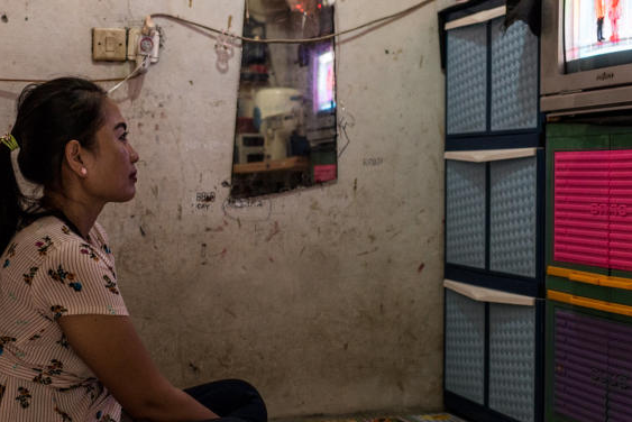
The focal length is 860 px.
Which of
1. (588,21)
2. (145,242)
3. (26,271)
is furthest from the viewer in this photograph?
(145,242)

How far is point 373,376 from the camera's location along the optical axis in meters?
3.23

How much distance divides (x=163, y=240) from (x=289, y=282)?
1.59 ft

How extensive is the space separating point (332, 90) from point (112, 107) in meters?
1.45

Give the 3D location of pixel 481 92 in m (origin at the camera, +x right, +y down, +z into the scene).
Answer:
(0.56, -0.41, 3.02)

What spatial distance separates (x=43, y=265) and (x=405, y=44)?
2.02 metres

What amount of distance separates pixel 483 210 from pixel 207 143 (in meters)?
0.98

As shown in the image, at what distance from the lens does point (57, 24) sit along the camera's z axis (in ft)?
8.96

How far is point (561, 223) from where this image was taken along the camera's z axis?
8.61 feet

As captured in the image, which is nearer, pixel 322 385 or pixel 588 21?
pixel 588 21

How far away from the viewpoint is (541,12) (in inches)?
104

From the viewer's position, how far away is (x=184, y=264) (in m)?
2.94

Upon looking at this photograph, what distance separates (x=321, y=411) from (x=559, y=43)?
151 centimetres

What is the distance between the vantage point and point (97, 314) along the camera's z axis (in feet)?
4.92

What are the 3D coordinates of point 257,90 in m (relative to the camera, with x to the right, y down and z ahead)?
(-0.20, -0.42, 3.01)

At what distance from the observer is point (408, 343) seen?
327 centimetres

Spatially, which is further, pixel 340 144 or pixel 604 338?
pixel 340 144

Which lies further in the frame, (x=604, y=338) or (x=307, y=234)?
(x=307, y=234)

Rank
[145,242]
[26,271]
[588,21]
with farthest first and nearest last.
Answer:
[145,242]
[588,21]
[26,271]

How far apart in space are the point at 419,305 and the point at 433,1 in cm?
113

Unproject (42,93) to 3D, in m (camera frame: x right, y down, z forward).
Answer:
(-0.55, -0.23, 1.69)

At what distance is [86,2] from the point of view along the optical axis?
2.77m

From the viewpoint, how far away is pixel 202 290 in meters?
2.97
